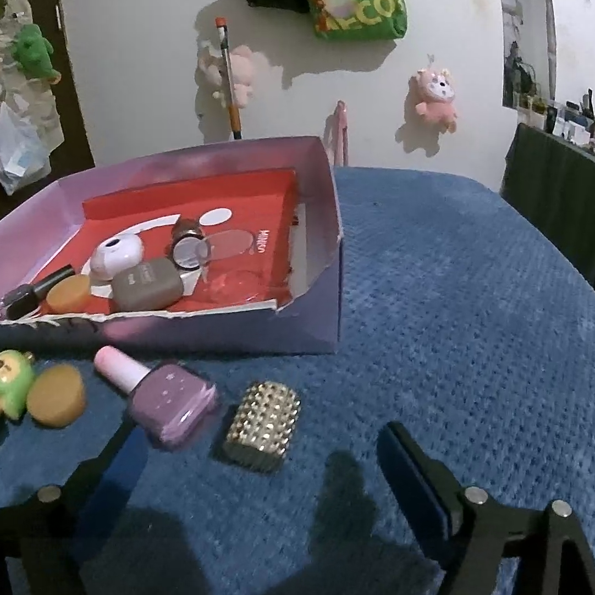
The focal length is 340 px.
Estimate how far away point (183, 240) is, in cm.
23.1
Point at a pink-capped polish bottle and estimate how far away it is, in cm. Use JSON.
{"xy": [169, 401], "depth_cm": 14.3}
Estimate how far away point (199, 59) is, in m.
0.929
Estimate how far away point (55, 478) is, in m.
0.135
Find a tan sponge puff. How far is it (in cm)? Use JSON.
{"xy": [55, 401], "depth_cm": 15.2}
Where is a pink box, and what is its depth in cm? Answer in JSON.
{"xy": [16, 249], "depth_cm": 28.0}
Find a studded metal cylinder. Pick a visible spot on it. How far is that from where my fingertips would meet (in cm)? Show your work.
Where the fingertips would meet: pixel (262, 428), depth ≈ 12.9 cm
Studded metal cylinder: pixel (257, 440), depth ≈ 12.0 cm
Ahead = object depth - fingertip depth = 12.0 - 12.9 = -0.9 cm
Right of the fingertips ≈ -0.2 cm
Down from the fingertips ≈ 0.2 cm
Total distance = sqrt(ahead^2 + right^2 + down^2) = sqrt((-0.9)^2 + (-0.2)^2 + 0.2^2) = 0.9 cm
